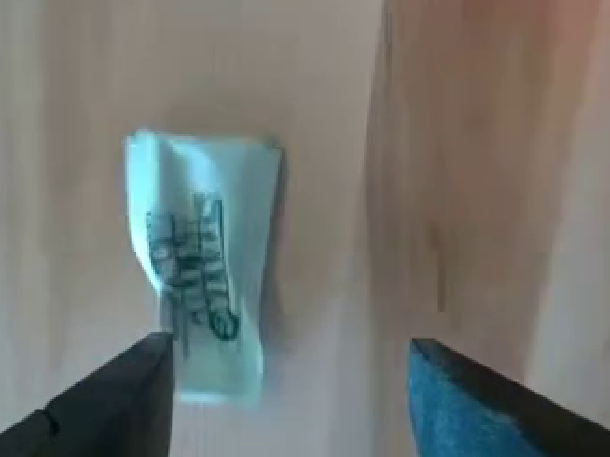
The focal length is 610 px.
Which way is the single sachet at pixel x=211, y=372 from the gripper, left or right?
Left
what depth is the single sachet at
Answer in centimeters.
14.2cm
